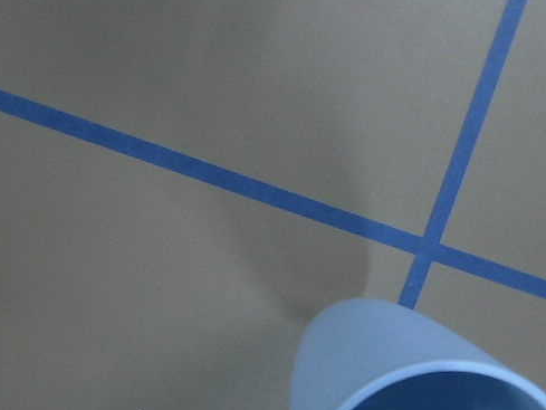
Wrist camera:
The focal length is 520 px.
depth at the spot at x=295, y=25 (centimeters)	25.9
camera-to-spot at x=473, y=310 distance (centimeters)	28.7
distance from camera to the spot at x=494, y=306 (centimeters)	28.8
lens-to-spot at x=525, y=130 distance (centimeters)	27.7
the spot at x=267, y=251 observed depth (centimeters)	27.3
the spot at x=87, y=235 depth (from camera) (centimeters)	26.3
